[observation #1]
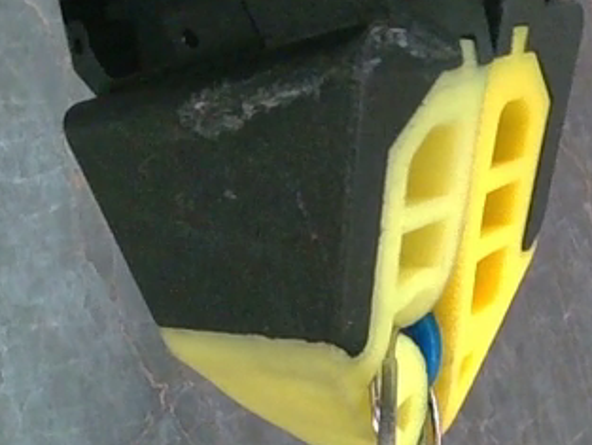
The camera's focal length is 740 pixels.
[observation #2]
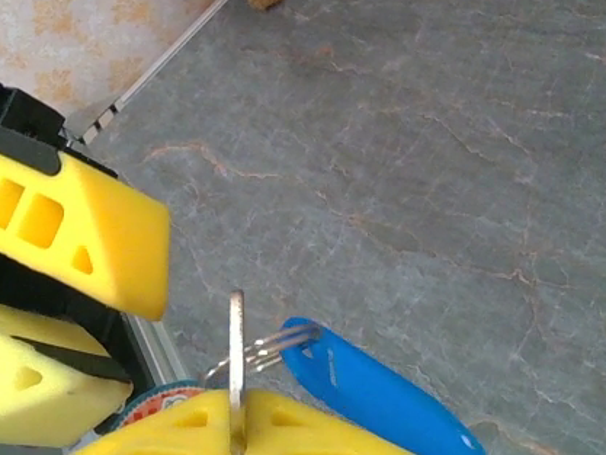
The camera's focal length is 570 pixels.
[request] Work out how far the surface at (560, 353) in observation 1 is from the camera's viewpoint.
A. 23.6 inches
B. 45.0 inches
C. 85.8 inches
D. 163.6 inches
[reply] A. 23.6 inches
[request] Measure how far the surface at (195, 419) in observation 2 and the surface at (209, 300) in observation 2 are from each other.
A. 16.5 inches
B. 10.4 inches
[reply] A. 16.5 inches
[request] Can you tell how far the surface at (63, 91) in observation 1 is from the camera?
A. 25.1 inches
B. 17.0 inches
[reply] B. 17.0 inches
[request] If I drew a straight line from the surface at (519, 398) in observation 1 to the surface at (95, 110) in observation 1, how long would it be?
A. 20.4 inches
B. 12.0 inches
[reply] A. 20.4 inches
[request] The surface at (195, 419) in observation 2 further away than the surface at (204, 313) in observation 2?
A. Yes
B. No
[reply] B. No
